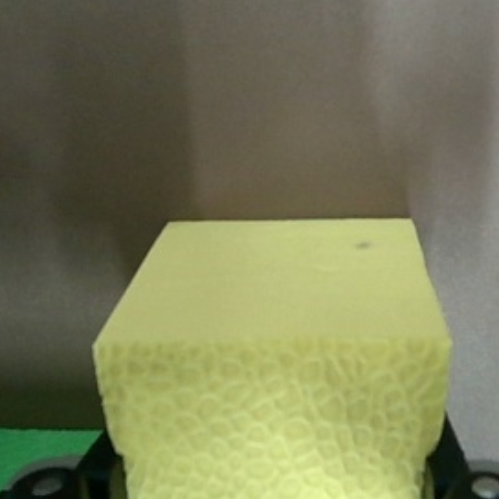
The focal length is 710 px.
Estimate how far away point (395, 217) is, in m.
0.177
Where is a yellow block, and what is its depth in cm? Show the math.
Pixel: (274, 354)
Edges: (105, 415), (443, 415)
Span in the image = 443 − 105 = 338 px
Actual span ≈ 5.8 cm
Depth = focal length × actual span / span in the image = 710 × 5.8 / 338 = 12.2 cm
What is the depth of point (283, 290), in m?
0.137
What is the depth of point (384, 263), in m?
0.150
